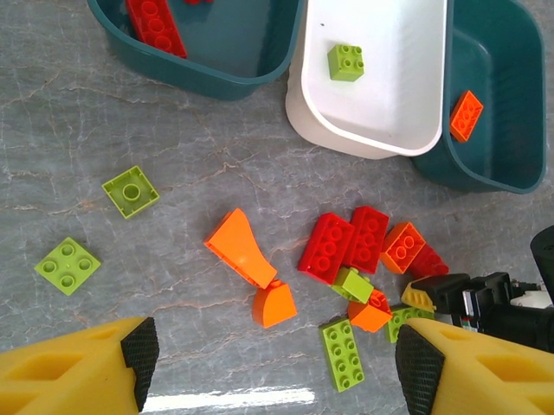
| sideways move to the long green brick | 6 cm right |
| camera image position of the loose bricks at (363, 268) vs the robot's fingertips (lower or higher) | Higher |
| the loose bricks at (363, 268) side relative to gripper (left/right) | Right |
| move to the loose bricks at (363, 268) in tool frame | 9 cm right, 13 cm down, 21 cm forward |
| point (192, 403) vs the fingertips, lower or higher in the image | Lower |
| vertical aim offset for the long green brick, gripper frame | 20 cm down |
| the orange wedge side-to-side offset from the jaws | 3 cm left |
